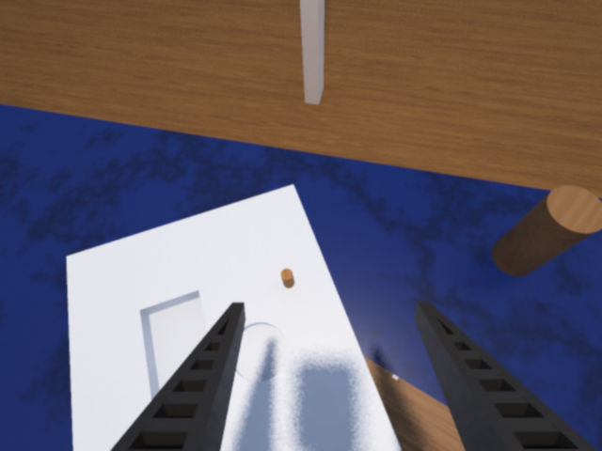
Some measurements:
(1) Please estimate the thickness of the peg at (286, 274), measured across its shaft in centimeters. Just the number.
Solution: 0.8
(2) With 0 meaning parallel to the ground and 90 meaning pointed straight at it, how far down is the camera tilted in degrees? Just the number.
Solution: 63
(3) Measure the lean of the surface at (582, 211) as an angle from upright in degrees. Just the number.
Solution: 90
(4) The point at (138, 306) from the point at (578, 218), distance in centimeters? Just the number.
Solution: 28.3
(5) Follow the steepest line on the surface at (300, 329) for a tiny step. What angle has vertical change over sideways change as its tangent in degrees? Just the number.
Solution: 0
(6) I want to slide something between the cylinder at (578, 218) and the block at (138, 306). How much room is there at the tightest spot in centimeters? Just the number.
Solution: 14.0
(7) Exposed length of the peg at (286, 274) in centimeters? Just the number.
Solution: 1.7
